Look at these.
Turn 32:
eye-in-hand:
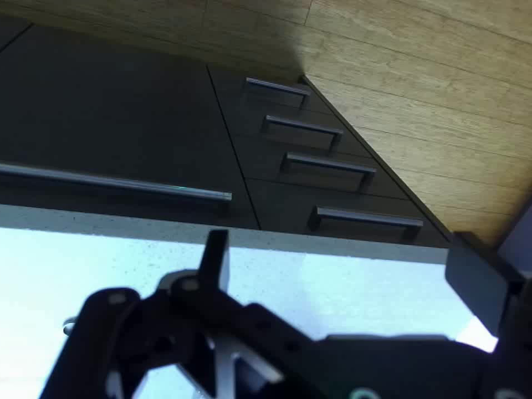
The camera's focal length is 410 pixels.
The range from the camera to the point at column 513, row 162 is 160.9 centimeters.
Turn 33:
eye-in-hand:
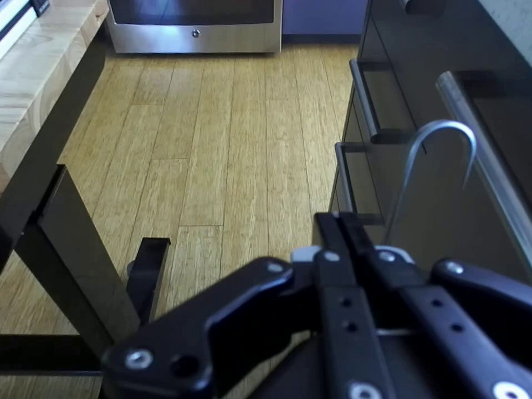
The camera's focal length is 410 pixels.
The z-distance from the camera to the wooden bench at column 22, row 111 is 40.1 centimeters.
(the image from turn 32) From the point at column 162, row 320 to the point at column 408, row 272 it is 46.1 centimeters.
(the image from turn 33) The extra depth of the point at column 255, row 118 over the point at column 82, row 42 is 97.6 centimeters.
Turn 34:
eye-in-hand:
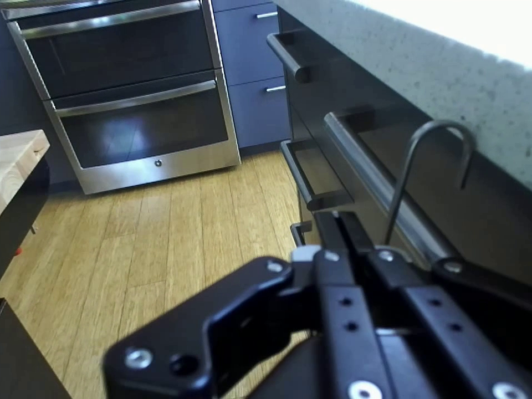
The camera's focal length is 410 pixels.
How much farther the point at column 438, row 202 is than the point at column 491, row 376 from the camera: 12.7 centimeters.
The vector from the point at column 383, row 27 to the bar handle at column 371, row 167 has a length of 7.3 centimeters.
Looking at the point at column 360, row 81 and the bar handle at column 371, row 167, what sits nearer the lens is the bar handle at column 371, row 167.
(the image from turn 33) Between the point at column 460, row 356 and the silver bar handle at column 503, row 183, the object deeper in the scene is the silver bar handle at column 503, row 183.
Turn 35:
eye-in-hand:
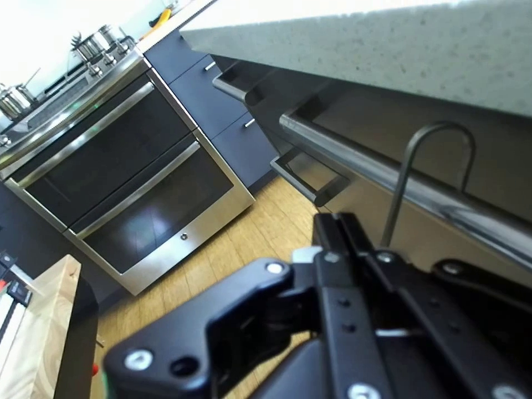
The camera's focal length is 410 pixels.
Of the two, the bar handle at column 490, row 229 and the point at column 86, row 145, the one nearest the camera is the bar handle at column 490, row 229.
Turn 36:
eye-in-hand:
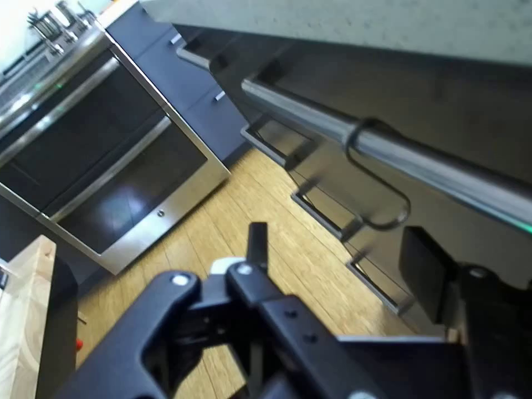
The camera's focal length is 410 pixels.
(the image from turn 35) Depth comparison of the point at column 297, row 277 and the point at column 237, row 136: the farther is the point at column 237, row 136.
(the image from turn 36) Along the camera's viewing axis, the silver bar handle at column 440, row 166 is 15.1 centimeters out.
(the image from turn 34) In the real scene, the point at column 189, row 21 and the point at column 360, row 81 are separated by 141.9 centimeters, point to point.
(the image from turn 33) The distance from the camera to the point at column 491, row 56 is 26.5 centimeters.
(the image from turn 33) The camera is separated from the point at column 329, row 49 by 180.7 centimeters.
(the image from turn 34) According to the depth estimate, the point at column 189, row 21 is 152.6 centimeters from the camera.
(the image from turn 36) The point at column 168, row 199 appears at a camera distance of 181.9 centimeters.
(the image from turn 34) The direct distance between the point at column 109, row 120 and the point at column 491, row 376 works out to 176.8 centimeters.
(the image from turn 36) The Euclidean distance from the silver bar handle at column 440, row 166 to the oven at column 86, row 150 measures 167.6 centimeters.
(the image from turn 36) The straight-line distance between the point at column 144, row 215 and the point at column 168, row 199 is 13.1 centimeters.
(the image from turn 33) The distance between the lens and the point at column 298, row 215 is 121.1 centimeters.
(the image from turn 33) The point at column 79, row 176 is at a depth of 130.2 centimeters.
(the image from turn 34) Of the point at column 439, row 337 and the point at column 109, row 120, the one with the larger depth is the point at column 109, row 120.
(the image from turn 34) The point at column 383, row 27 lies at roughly 21.3 centimeters from the camera.
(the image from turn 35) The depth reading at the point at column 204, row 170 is 178.2 centimeters.
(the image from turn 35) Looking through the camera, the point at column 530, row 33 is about 9.5 centimeters away.
